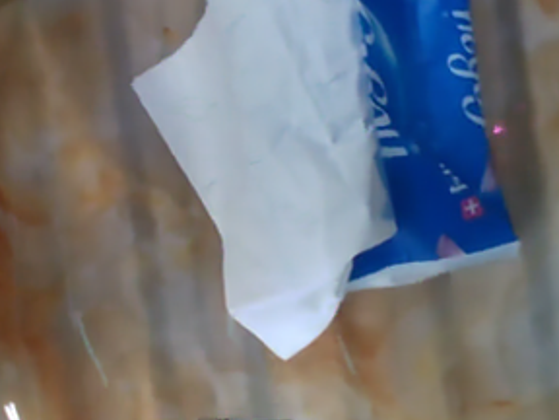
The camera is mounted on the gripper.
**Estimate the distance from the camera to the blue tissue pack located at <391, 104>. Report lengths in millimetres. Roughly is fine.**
I'd estimate 317 mm.

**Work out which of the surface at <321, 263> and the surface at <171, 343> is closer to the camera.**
That's the surface at <321, 263>.

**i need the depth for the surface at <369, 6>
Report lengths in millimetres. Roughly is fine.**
315 mm from the camera.

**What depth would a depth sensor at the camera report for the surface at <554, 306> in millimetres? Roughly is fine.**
365 mm or so.

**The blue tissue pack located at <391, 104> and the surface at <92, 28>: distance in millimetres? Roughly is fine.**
approx 133 mm

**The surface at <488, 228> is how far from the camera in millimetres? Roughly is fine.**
Close to 319 mm.

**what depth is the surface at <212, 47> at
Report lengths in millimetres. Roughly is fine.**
Around 341 mm.

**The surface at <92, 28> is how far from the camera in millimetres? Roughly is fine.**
363 mm from the camera.

